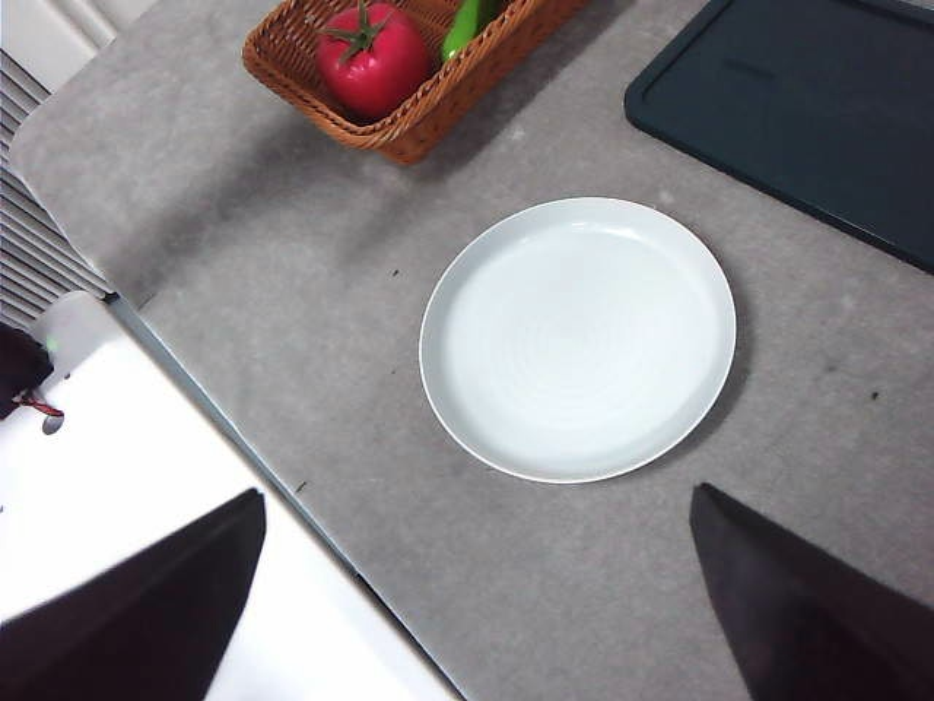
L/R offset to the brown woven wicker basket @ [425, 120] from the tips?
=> 1.5 in left
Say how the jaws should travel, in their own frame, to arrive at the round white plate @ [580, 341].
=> 2.4 in right, 2.6 in down and 10.5 in forward
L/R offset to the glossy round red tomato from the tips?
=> 3.0 in left
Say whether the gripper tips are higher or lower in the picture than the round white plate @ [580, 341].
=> lower
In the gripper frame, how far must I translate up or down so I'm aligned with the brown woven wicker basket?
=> 2.1 in up
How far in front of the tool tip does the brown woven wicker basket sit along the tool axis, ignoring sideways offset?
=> roughly 15.4 in
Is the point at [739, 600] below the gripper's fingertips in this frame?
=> yes
